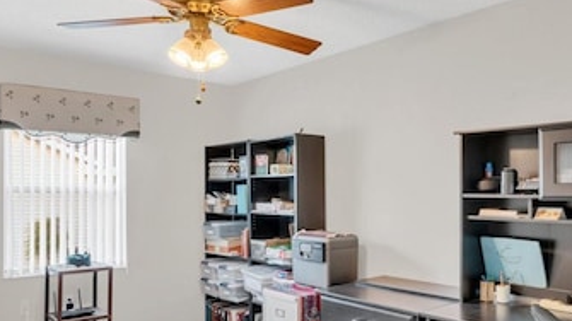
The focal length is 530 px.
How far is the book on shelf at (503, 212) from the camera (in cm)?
280.5
